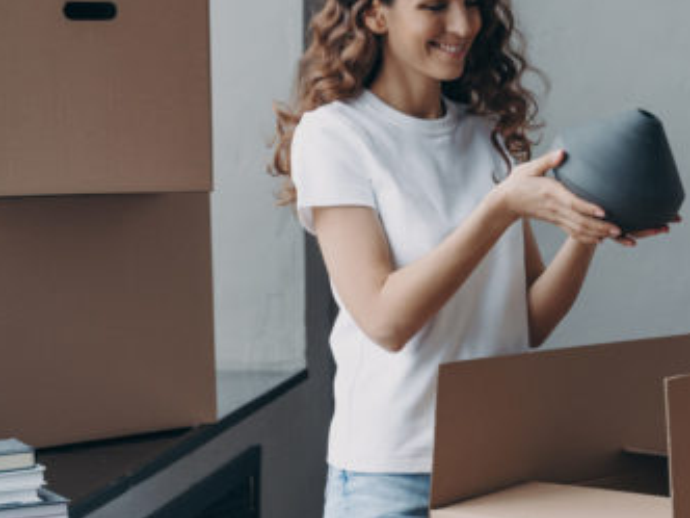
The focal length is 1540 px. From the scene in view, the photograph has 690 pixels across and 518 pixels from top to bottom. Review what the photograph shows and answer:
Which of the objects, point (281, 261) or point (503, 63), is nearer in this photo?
point (503, 63)

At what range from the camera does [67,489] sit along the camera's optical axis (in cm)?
171

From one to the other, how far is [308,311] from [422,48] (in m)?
1.05

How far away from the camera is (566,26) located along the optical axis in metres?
2.94

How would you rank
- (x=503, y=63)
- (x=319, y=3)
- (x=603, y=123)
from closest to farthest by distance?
(x=603, y=123), (x=503, y=63), (x=319, y=3)

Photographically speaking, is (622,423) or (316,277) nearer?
(622,423)

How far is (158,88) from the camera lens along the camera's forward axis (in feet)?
6.33

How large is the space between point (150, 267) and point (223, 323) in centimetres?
76

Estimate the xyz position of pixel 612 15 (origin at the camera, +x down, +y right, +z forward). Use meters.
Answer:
(-0.46, 0.51, 2.92)

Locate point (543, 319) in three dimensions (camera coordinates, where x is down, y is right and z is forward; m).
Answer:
(0.07, 0.24, 1.87)

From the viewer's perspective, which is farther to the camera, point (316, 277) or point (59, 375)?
point (316, 277)

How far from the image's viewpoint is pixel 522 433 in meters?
1.55

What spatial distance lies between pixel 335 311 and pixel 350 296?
51.1 inches

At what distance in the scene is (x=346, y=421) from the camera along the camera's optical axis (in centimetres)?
175

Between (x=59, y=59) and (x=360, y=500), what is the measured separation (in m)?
0.63

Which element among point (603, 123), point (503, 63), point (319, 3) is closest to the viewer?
point (603, 123)

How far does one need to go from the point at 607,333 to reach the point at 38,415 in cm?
138

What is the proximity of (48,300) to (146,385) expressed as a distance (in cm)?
19

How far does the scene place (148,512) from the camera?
202 centimetres

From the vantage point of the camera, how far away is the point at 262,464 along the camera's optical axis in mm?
2551

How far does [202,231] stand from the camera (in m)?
2.06

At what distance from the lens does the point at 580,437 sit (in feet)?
5.27

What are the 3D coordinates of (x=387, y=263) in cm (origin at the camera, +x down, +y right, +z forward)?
(0, 5, 169)
